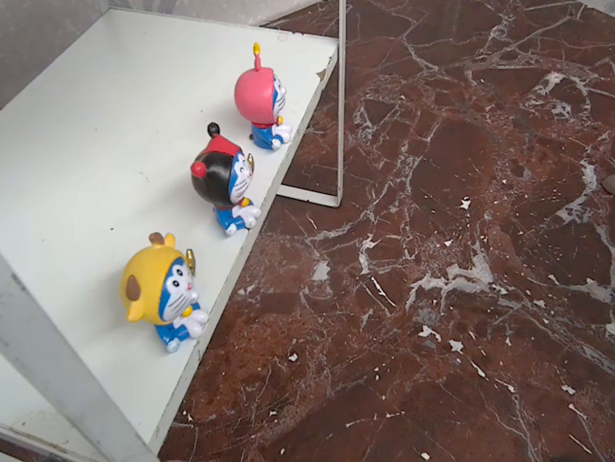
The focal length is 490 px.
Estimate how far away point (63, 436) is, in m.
0.190
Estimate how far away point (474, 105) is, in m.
0.565
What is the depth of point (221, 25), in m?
0.381
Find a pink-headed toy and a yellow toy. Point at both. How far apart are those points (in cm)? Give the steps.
Pink-headed toy: at (259, 96), depth ≈ 26.1 cm
Yellow toy: at (158, 277), depth ≈ 18.7 cm
Offset across the image ≈ 8.6 cm
Depth offset = 26.1 − 18.7 = 7.4 cm
Distance = √(offset across the image² + depth offset²) = √(8.6² + 7.4²) = 11.3 cm
